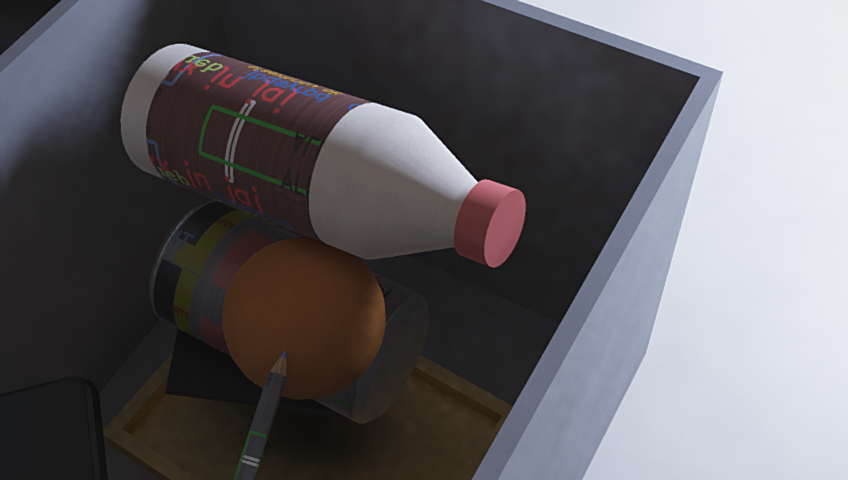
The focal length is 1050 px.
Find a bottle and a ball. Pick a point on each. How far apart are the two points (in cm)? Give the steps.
Bottle: at (311, 159), depth ~ 39.1 cm
Ball: at (304, 316), depth ~ 39.8 cm
Gap across the image ~ 5.9 cm
Depth gap = 39.8 - 39.1 = 0.7 cm
Straight-line distance = sqrt(gap across the image**2 + depth gap**2) = sqrt(5.9**2 + 0.7**2) = 5.9 cm
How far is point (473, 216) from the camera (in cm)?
37.5
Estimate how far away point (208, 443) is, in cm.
55.5
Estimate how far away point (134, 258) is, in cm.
55.7
